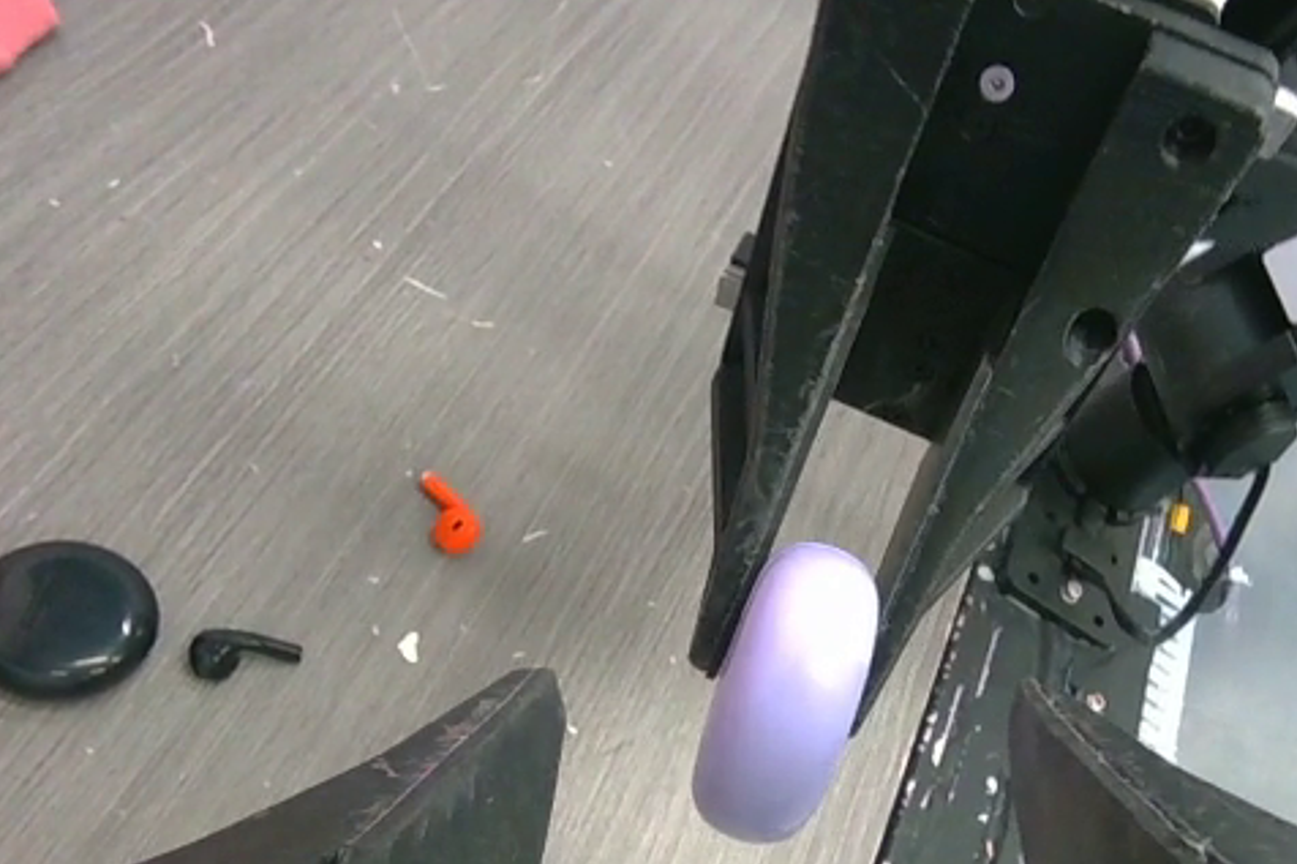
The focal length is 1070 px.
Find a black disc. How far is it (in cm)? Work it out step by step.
Location: (58, 617)
Opposite edges: (57, 541), (57, 699)
Size in the image = 699 - 541 = 158 px
Real size ~ 4.7 cm
Distance from the camera = focal length * real size / size in the image = 1070 * 4.7 / 158 = 31.8 cm
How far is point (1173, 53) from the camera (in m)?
0.157
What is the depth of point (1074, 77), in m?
0.169
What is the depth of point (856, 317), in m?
0.186
